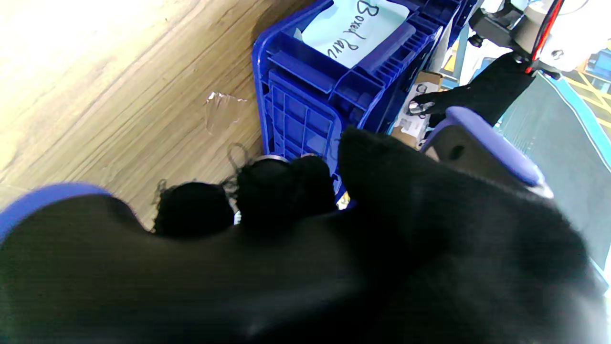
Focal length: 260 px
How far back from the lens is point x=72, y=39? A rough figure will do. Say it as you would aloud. Fifteen centimetres.
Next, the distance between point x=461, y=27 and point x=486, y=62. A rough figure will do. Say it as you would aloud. Twelve centimetres.
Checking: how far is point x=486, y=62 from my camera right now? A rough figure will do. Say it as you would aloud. Sixty-three centimetres.
